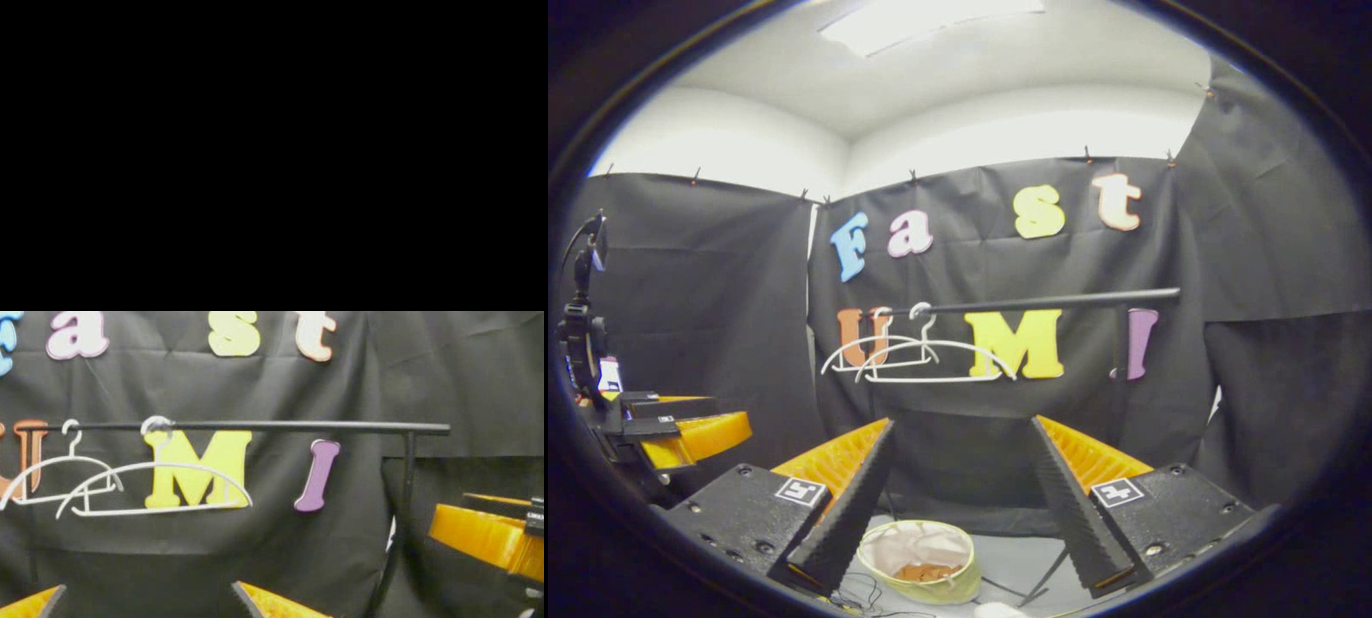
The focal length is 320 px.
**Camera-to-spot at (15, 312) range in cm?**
65.7 centimetres

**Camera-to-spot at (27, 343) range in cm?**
69.7 centimetres

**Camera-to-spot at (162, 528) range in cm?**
85.0 centimetres

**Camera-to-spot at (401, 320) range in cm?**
103.5 centimetres

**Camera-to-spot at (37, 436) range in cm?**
73.1 centimetres

